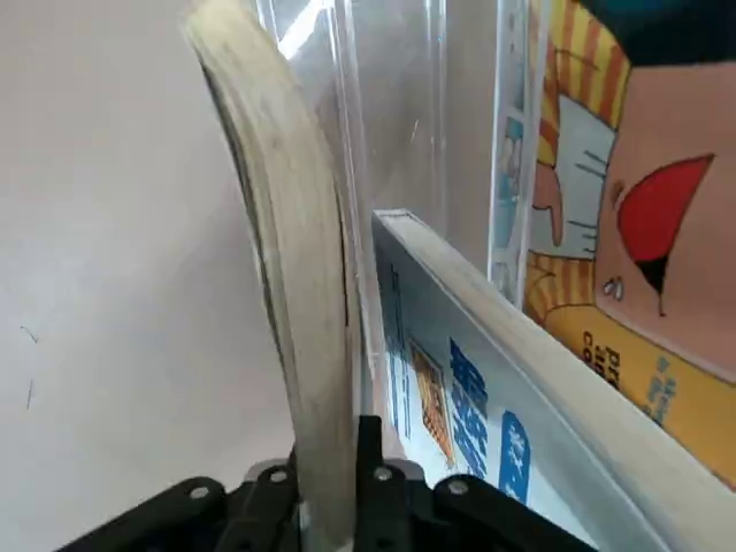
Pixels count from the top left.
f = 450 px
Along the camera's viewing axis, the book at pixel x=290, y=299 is 4 in out.
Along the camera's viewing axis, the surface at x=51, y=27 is 11 in out.
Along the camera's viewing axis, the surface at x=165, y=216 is 14 in out.
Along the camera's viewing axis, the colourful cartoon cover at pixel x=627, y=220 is 4 in out.
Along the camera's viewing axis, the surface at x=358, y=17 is 11 in out.
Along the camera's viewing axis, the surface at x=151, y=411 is 17 in out.
